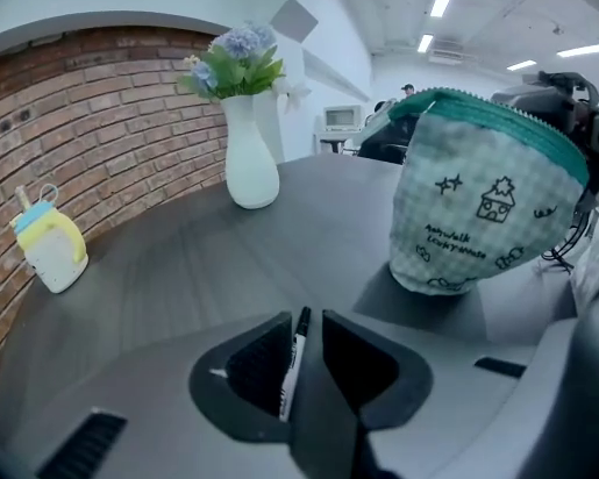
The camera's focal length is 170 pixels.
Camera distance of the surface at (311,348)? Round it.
13 centimetres
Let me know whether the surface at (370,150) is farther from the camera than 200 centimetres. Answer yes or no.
no
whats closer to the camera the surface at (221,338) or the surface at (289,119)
the surface at (221,338)
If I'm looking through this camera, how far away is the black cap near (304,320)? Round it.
14 centimetres
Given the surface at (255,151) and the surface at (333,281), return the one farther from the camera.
the surface at (255,151)
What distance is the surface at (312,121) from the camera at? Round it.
167 centimetres
